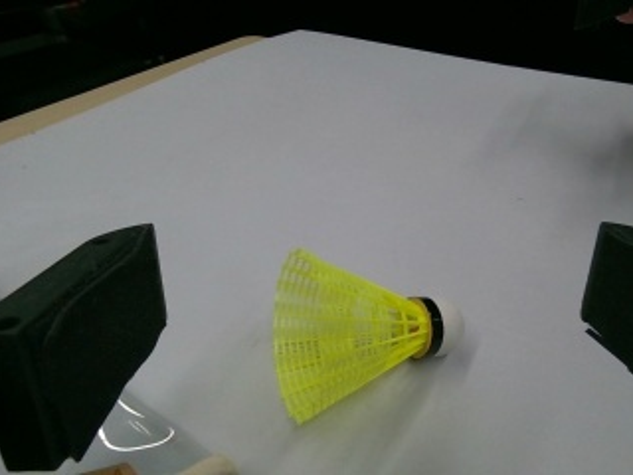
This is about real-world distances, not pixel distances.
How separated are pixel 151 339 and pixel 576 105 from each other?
0.462 meters

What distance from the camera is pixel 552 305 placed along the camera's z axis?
214mm

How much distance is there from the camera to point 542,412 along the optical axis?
17.1cm

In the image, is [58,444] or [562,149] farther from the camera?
[562,149]

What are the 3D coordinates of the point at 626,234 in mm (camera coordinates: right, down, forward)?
(60, -1, 79)

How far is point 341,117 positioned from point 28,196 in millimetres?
247

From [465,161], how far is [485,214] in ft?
0.227

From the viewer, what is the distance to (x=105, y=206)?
0.287 m

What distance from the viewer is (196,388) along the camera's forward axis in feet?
0.605

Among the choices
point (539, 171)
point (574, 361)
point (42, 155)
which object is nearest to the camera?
point (574, 361)

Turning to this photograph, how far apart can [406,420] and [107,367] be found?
130mm

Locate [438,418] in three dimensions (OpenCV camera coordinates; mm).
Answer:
(49, 73, 170)

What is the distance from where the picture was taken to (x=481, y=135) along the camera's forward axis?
0.363 m

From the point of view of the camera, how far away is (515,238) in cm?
25.6

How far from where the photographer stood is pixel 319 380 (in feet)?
0.598

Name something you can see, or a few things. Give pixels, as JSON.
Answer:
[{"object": "shuttlecock", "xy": [355, 331]}]

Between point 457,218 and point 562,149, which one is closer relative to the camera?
point 457,218

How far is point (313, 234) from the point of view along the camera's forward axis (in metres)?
0.263
